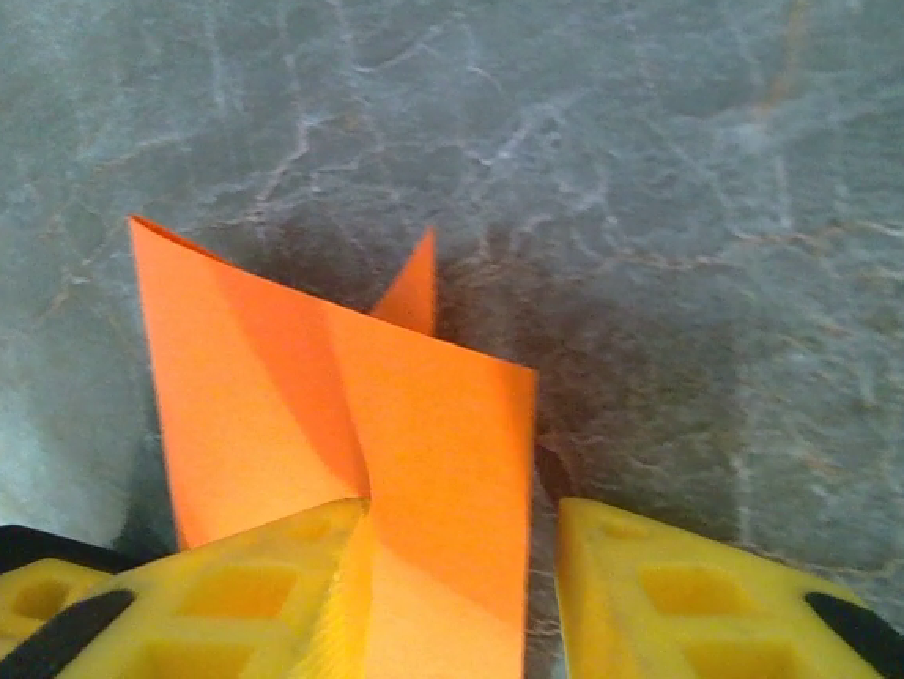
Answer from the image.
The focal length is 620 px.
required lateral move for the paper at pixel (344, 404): Left.
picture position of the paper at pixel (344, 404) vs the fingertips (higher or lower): Higher.
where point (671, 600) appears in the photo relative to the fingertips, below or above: Below.
